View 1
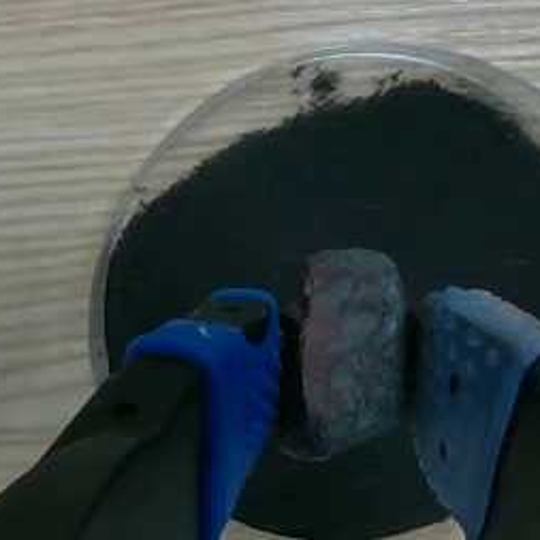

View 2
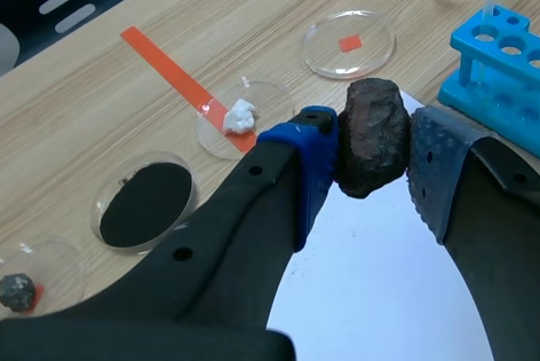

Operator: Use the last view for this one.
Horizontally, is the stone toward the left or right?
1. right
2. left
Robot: 1
